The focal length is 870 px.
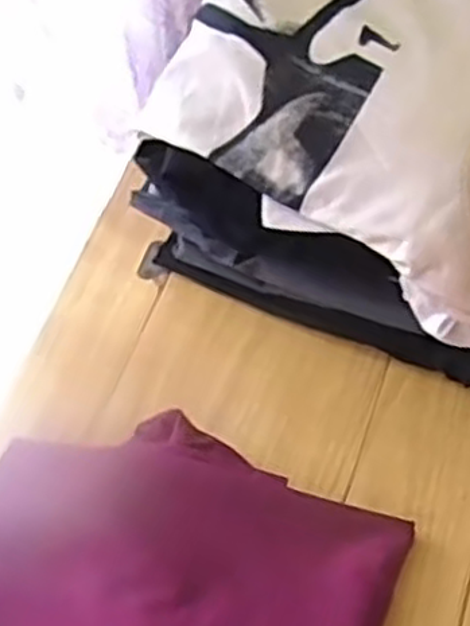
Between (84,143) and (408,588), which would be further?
(84,143)

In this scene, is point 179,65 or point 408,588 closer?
point 408,588

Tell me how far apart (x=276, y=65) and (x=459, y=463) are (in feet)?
0.993

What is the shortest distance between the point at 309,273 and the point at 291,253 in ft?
0.070

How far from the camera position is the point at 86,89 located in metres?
0.665

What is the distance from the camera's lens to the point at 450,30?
59.9cm

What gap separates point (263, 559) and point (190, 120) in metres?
0.291

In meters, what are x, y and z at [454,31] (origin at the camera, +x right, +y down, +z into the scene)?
(0.155, -0.199, 0.598)

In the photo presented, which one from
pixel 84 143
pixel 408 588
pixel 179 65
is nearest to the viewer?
pixel 408 588

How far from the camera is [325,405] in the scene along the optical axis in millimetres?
624

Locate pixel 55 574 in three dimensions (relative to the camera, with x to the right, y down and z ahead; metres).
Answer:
(-0.111, 0.162, 0.555)

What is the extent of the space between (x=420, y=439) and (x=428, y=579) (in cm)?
9.7

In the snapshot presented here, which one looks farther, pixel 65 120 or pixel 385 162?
pixel 65 120

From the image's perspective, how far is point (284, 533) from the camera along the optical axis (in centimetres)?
54.3

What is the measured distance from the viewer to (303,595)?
52.8cm

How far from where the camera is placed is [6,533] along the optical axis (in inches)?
22.24

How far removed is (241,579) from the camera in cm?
53.3

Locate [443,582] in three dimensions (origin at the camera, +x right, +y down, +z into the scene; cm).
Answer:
(13.4, 17.3, 55.3)

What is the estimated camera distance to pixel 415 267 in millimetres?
530

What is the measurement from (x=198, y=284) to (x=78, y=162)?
138 millimetres

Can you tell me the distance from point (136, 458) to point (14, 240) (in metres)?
0.225

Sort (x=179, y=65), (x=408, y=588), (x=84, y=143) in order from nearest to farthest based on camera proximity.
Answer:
1. (x=408, y=588)
2. (x=179, y=65)
3. (x=84, y=143)

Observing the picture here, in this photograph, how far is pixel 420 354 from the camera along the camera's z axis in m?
0.615
